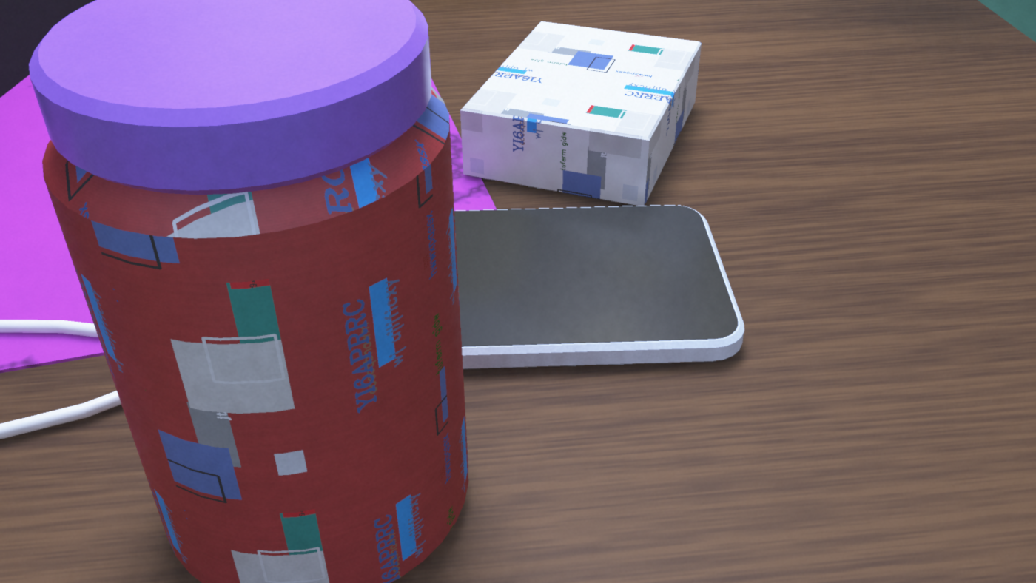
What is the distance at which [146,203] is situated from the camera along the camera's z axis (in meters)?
0.156

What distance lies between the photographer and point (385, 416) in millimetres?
189

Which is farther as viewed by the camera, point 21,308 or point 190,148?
point 21,308

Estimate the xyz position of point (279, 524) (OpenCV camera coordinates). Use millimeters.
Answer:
(-48, 47, 195)

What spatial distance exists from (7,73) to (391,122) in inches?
13.60

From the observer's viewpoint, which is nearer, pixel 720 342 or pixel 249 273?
pixel 249 273

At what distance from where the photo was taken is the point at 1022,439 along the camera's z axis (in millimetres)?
259

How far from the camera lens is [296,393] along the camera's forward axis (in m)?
0.175

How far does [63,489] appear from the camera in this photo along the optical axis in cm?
24.7

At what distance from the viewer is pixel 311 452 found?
18.5 cm

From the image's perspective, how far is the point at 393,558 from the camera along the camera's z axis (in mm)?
213

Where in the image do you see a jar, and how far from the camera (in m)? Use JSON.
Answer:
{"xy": [268, 273], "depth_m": 0.159}

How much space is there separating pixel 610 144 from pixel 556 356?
0.096m

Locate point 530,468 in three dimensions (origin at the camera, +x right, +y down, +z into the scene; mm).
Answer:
(3, 46, 252)

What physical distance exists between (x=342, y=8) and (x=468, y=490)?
4.89 inches

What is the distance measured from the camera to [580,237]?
0.321 m

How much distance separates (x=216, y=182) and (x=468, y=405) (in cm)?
13.3

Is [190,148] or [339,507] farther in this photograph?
[339,507]
